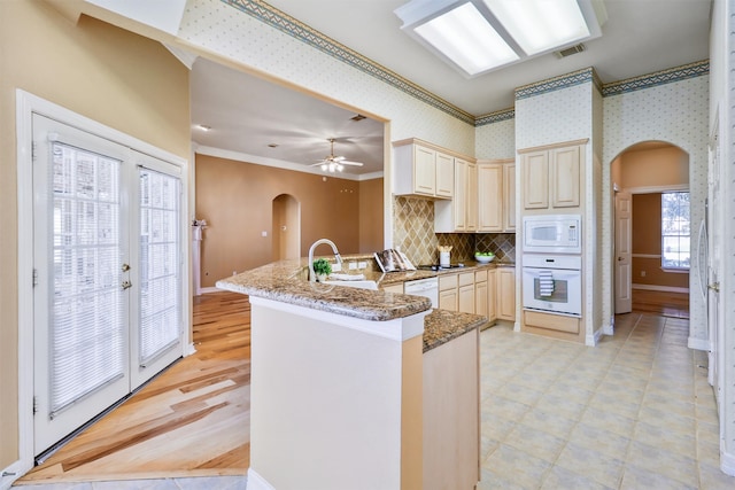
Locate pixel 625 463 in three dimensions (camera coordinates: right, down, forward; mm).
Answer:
(1430, 1211, 1937)

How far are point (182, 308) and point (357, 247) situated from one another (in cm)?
719

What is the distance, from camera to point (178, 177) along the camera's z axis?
3.42 meters

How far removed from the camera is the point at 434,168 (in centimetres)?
425

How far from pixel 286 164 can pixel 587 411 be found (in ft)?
25.1

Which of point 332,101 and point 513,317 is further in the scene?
point 513,317

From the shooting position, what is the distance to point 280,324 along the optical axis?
150cm

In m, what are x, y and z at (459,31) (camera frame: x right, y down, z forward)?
(0.77, -1.79, 2.93)

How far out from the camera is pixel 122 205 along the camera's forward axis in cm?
263

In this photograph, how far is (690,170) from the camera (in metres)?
3.96

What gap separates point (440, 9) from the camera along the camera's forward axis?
2562 mm

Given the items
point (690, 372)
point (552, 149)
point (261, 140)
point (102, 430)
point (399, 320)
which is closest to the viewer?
point (399, 320)

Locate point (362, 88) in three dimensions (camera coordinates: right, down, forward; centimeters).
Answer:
(-5, -166, 371)

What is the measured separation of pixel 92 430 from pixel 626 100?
6.24 meters

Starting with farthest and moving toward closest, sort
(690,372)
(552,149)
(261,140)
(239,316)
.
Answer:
(261,140)
(239,316)
(552,149)
(690,372)

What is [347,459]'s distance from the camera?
1.21 metres

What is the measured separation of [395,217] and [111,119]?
9.10 feet

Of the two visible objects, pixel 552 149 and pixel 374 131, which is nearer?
pixel 552 149

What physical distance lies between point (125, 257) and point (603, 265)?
520cm

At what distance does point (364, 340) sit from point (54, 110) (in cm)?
232

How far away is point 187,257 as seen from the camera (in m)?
3.60

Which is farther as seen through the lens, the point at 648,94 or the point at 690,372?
the point at 648,94

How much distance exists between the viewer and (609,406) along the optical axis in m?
2.56
